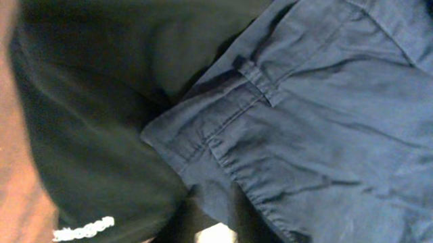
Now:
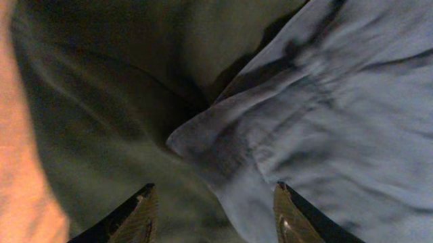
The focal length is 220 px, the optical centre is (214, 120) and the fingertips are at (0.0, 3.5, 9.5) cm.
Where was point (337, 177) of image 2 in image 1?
[273, 158]
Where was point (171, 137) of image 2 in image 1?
[144, 131]
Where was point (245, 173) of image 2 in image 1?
[201, 156]
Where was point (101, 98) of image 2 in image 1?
[84, 101]
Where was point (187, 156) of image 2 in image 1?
[156, 145]
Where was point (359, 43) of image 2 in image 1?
[288, 56]
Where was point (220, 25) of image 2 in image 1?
[182, 44]
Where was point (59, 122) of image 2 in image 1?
[50, 125]
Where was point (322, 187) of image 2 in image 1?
[261, 166]
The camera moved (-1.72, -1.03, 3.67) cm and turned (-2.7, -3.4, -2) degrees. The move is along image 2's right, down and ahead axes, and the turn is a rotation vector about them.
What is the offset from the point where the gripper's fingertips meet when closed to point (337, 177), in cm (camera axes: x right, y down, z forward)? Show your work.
Match in image 1: (273, 158)
Lens distortion: small
With the camera's turn undone = (273, 158) rotated by (2.7, 3.4, 2) degrees = (286, 150)
Parallax in x = 286 - 337 = -51 px
Pixels from centre = 286 - 214 = 72 px
Depth = (focal length * move right - pixels from centre * move ahead) / parallax = (220 * (-1.72) - 72 * 3.67) / (-51) = (-378.4 - 264.24) / (-51) = -642.64 / (-51) = 12.6 cm
Right of the camera = (x - centre x) * depth / focal length = (337 - 214) * 12.6 / 220 = 7.0 cm
Down from the camera = (y - centre y) * depth / focal length = (177 - 120) * 12.6 / 220 = 3.3 cm
Offset = (right, down, depth) - fingertips = (7.0, 3.3, 12.6) - (0.0, 3.5, 9.5) = (7.0, -0.2, 3.1) cm
Would closing now pinch that exact spot? no
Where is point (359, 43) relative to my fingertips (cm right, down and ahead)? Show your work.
Match in image 1: (288, 56)
Lens distortion: small
With the camera's turn undone = (288, 56) rotated by (2.7, 3.4, 2) degrees = (307, 46)
Parallax in x = 307 - 359 = -52 px
Pixels from centre = 307 - 214 = 93 px
Depth = (focal length * move right - pixels from centre * move ahead) / parallax = (220 * (-1.72) - 93 * 3.67) / (-52) = (-378.4 - 341.31) / (-52) = -719.71 / (-52) = 13.8 cm
Right of the camera = (x - centre x) * depth / focal length = (359 - 214) * 13.8 / 220 = 9.1 cm
Down from the camera = (y - centre y) * depth / focal length = (43 - 120) * 13.8 / 220 = -4.8 cm
Offset = (right, down, depth) - fingertips = (9.1, -4.8, 13.8) - (0.0, 3.5, 9.5) = (9.1, -8.3, 4.3) cm
Would closing now pinch that exact spot? no
